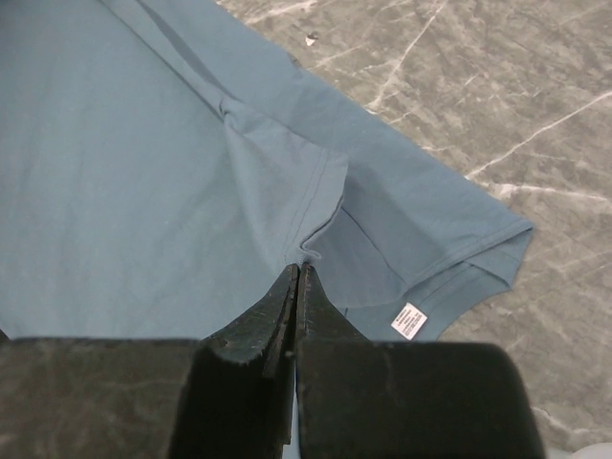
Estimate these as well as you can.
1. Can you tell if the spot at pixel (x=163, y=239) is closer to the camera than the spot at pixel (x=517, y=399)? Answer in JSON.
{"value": false}
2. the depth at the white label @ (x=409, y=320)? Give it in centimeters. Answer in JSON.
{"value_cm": 32.2}
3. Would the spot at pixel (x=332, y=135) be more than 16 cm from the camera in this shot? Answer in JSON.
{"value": true}
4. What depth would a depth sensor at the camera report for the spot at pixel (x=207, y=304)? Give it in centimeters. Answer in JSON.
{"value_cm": 35.0}
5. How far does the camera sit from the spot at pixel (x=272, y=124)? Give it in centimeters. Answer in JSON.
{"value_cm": 34.3}
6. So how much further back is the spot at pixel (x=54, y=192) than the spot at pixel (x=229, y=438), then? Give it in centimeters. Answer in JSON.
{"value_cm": 34.4}
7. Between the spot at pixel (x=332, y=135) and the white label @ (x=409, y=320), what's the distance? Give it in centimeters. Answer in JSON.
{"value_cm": 18.2}
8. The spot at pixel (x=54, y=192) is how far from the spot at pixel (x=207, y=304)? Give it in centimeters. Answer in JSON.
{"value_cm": 20.8}
